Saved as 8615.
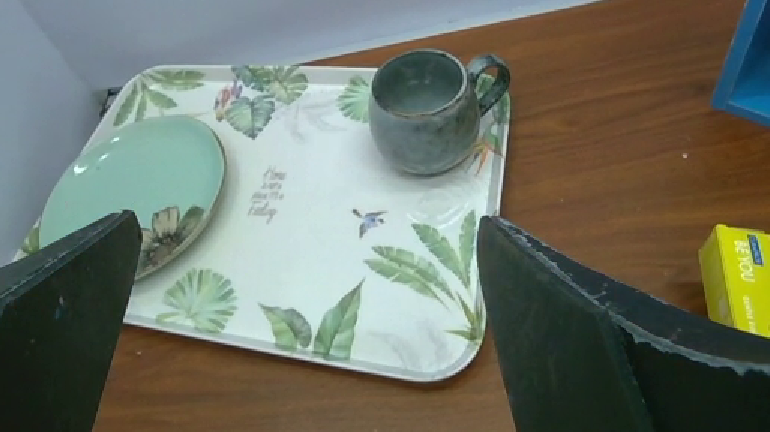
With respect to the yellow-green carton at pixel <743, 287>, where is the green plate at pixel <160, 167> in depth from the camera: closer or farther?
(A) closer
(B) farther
B
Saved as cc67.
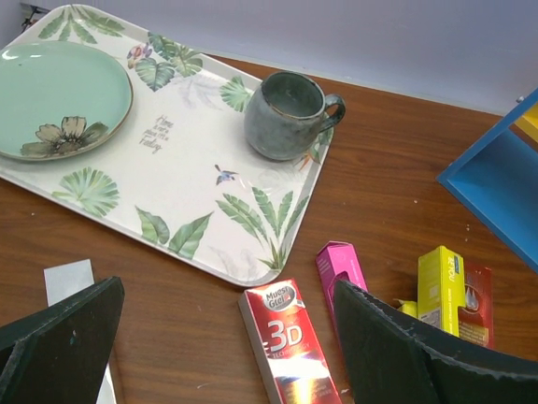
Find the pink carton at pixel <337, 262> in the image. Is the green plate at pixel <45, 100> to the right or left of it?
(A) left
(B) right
A
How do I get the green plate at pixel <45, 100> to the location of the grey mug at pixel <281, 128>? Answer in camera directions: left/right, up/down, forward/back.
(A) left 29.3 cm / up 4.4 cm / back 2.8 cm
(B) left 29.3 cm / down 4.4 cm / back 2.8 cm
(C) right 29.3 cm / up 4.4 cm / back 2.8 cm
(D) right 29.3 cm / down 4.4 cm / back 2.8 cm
D
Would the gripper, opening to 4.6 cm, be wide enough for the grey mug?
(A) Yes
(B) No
B
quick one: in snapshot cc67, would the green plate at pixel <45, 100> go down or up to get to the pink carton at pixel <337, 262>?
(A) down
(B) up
A
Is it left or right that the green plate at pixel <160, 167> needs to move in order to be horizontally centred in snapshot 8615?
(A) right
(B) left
A
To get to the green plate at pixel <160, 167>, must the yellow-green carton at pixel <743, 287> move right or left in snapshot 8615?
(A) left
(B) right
A
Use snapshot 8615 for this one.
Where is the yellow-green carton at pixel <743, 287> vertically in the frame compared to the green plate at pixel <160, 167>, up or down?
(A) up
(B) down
B
